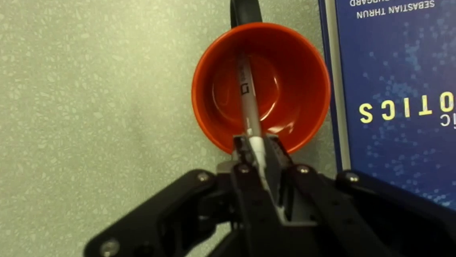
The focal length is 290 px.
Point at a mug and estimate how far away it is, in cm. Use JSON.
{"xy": [304, 78], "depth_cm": 20.5}
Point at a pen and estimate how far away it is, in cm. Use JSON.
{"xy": [250, 106], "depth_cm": 18.9}
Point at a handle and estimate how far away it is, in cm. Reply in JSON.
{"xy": [246, 8], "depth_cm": 20.0}
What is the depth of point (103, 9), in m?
0.27
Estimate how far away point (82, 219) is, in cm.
29.3
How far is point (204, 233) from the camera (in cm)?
12.1
